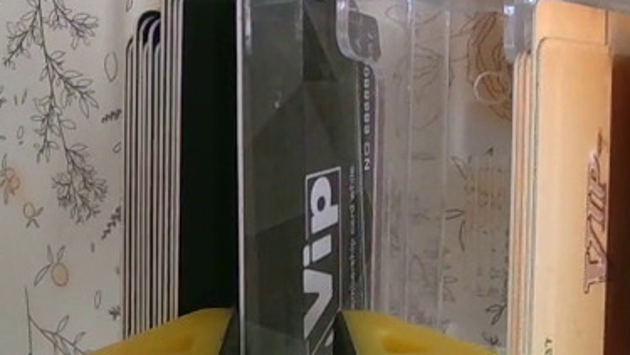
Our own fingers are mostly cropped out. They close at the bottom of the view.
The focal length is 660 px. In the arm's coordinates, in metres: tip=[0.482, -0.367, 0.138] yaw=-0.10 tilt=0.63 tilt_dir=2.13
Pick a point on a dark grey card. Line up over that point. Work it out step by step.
Dark grey card: pixel (296, 201)
Going straight down, the gripper lands at: (288, 340)
Error right in the picture ≈ 0.000 m
Error up in the picture ≈ 0.019 m
Picture right, in the arm's axes = (cos(yaw), sin(yaw)) = (cos(-0.10), sin(-0.10)) = (0.995, -0.100)
Picture up, in the arm's axes = (-sin(yaw), cos(yaw)) = (0.100, 0.995)
Move = error right · picture right + error up · picture up = 0.000 · (0.995, -0.100) + 0.019 · (0.100, 0.995) = (0.002, 0.019) m
Target = tip + move = (0.482, -0.367) + (0.002, 0.019) = (0.484, -0.348) m
Length of the move = √(0.002² + 0.019²) = 0.019 m
Lined up before moving (within 0.02 m)? 0.019 < 0.02, so yes
